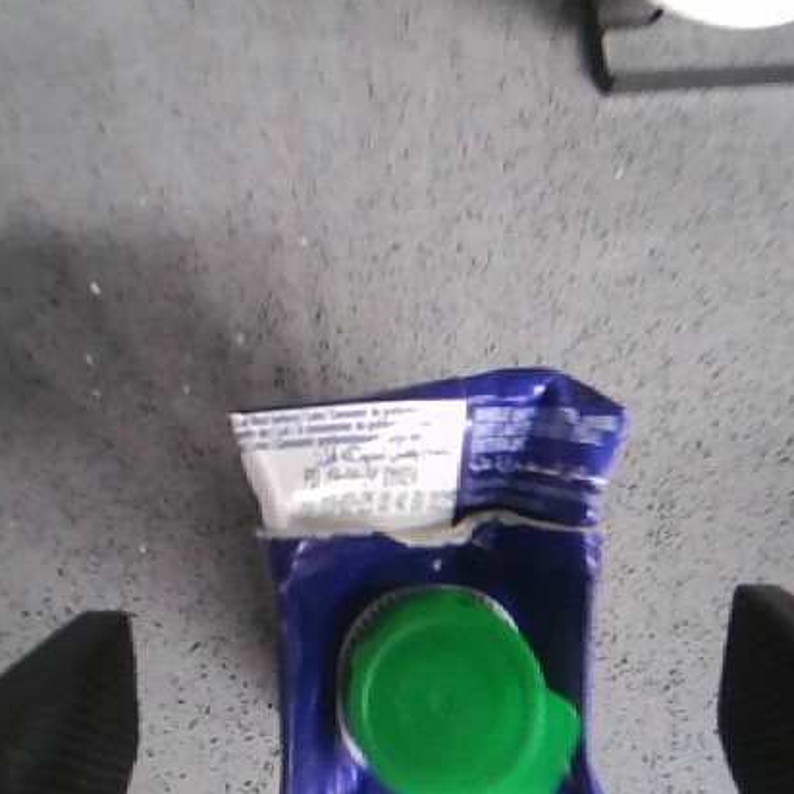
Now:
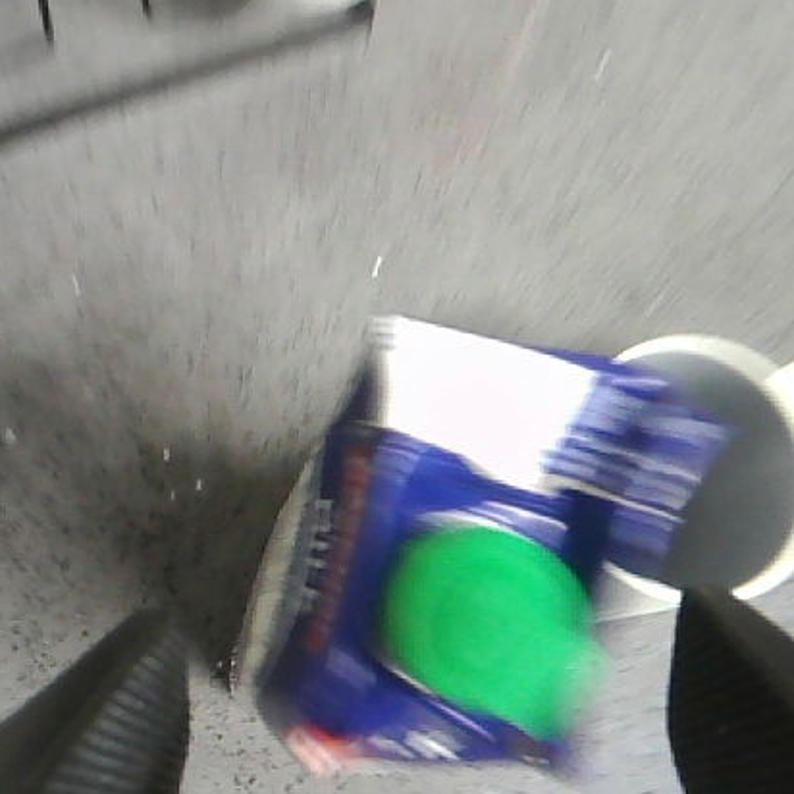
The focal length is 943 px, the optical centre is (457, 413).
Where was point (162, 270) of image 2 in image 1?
out of view
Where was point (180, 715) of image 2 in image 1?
on the gripper
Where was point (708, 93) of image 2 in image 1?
out of view
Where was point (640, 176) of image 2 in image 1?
out of view
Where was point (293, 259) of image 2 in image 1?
out of view
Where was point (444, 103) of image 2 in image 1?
out of view
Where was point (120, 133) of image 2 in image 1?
out of view
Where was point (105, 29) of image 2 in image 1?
out of view
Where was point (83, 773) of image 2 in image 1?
on the gripper
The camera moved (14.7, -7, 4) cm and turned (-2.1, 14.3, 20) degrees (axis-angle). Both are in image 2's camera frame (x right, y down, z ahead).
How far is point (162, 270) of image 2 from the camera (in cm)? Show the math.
Match in image 1: out of view, so can't triangulate
Depth ≈ 39.0 cm
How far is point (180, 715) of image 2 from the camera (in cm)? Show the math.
Match in image 1: it moves with the camera, so can't triangulate
Depth ≈ 11.4 cm
